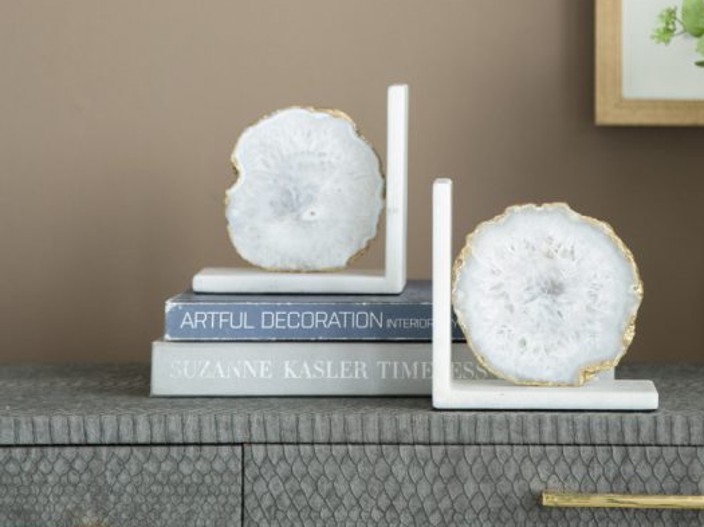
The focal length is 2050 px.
**Question:** Any idea how wide the white agate bookend at (534, 311) is? Reply in plain English.
**Answer:** Just about 0.16 meters.

**Question:** depth from camera for the white agate bookend at (534, 311)
Reply in plain English.
**Answer:** The camera is 1.32 meters from the white agate bookend at (534, 311).

**Question:** Measure how far the stacked book at (299, 343) and the gold drawer pull at (637, 502) are from each other. Reply in plain English.
**Answer:** 0.24 meters or so.

